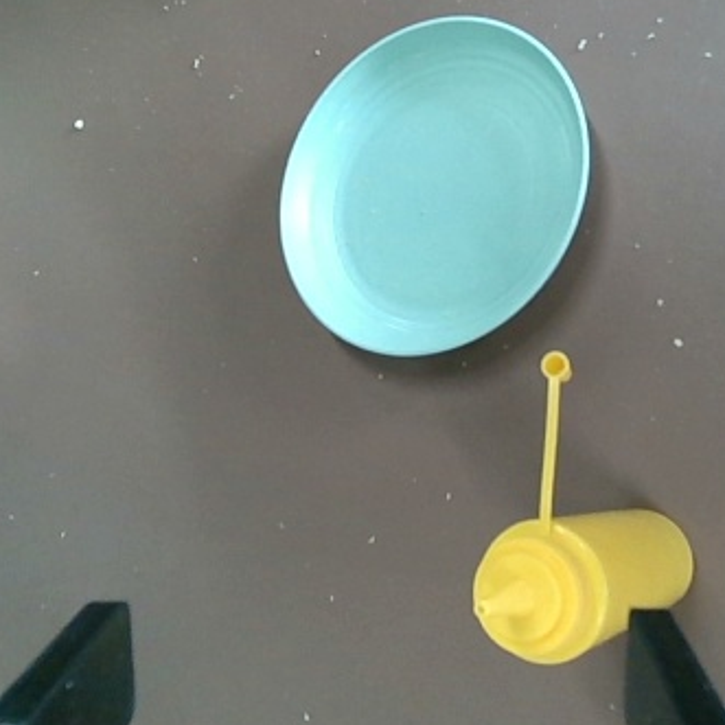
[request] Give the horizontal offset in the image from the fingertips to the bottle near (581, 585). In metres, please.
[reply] About 0.057 metres right.
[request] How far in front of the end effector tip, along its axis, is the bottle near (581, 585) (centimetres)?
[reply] The bottle near (581, 585) is 10.7 centimetres ahead.
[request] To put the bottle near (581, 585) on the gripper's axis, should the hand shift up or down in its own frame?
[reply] Move the gripper down.
